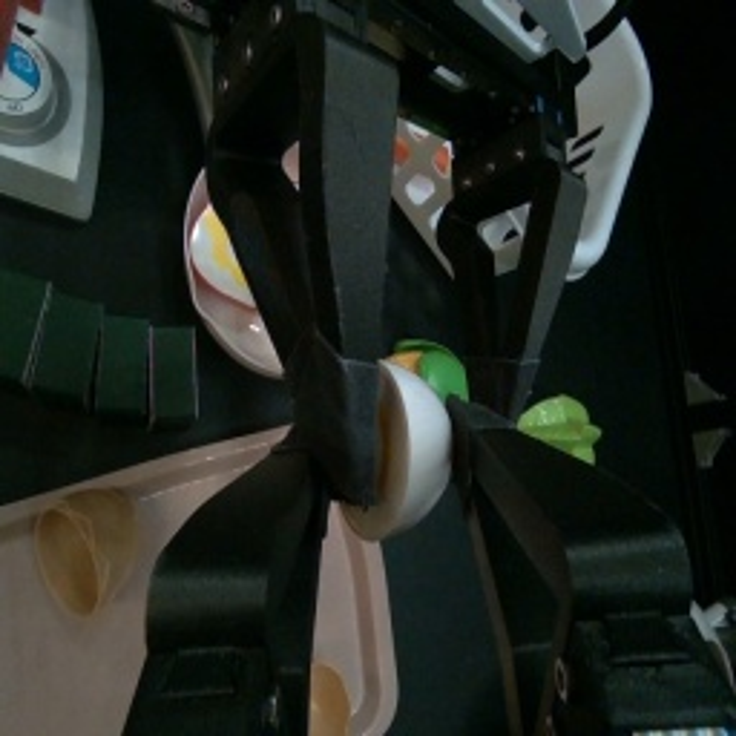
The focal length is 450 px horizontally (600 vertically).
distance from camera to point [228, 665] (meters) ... 0.070
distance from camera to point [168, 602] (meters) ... 0.070
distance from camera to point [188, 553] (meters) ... 0.075
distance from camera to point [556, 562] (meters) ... 0.076
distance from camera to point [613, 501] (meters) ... 0.081
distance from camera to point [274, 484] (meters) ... 0.095
